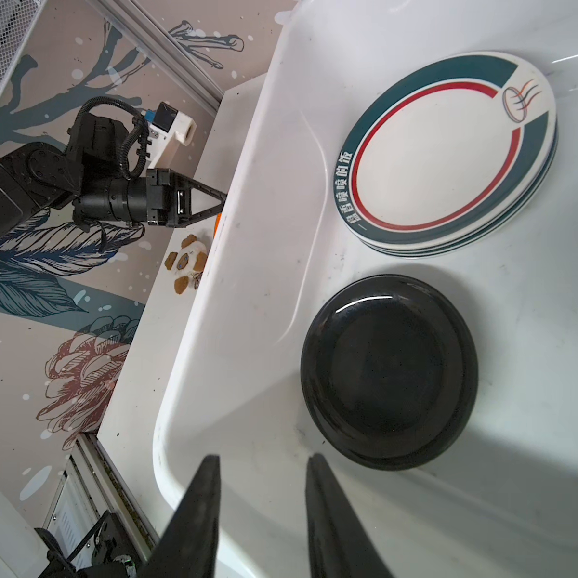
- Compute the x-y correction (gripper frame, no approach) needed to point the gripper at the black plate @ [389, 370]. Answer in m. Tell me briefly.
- The gripper should go 0.114 m right and 0.103 m down.
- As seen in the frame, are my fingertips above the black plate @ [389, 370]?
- No.
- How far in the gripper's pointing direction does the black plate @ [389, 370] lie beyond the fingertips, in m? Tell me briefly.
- About 0.158 m, forward only.
